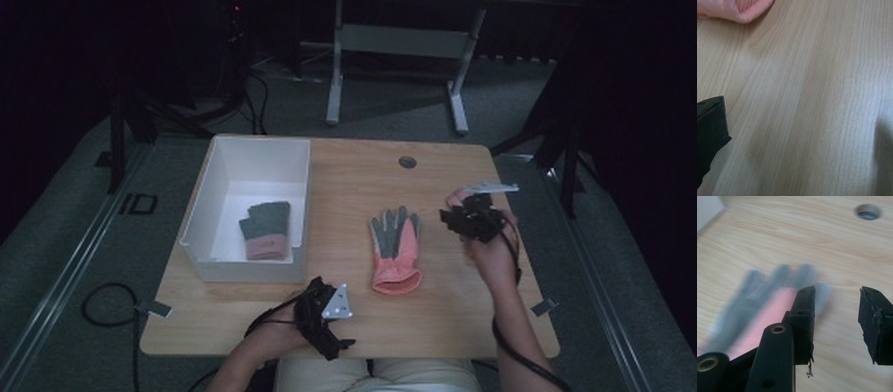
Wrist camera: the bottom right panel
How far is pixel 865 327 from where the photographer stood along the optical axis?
0.287 ft

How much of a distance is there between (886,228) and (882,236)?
21 mm

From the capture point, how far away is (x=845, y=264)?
10.36 inches

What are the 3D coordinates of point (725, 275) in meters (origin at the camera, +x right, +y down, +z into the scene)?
(-0.102, -0.028, 0.284)

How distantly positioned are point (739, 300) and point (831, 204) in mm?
252

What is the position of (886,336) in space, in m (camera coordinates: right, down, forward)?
(0.039, 0.018, 0.070)

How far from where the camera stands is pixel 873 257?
10.33 inches

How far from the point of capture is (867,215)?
313mm

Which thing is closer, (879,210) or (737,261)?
(737,261)

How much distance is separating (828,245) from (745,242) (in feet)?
0.465

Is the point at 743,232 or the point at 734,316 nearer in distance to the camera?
the point at 734,316

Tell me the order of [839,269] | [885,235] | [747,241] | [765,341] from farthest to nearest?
[747,241]
[885,235]
[839,269]
[765,341]

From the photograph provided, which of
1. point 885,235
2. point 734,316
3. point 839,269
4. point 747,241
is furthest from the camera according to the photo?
point 747,241

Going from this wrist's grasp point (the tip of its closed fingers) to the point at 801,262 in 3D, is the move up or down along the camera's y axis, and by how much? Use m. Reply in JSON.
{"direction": "up", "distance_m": 0.055}

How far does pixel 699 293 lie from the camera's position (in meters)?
0.273

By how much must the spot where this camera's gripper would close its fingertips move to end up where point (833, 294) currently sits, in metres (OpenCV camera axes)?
(0.029, -0.006, 0.130)

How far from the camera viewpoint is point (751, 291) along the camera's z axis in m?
0.254

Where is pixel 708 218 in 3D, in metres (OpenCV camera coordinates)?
(-0.153, -0.137, 0.344)

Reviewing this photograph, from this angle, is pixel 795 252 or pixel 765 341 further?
pixel 795 252

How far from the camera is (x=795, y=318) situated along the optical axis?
74mm

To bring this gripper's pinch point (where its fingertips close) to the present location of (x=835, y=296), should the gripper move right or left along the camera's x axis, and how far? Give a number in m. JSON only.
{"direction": "right", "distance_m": 0.031}

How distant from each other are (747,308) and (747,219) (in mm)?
194

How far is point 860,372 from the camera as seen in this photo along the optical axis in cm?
18.7

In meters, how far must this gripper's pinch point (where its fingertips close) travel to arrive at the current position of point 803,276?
0.125

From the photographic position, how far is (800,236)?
30.7 centimetres

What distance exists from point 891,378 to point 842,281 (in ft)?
0.445

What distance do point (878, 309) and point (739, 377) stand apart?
0.198ft
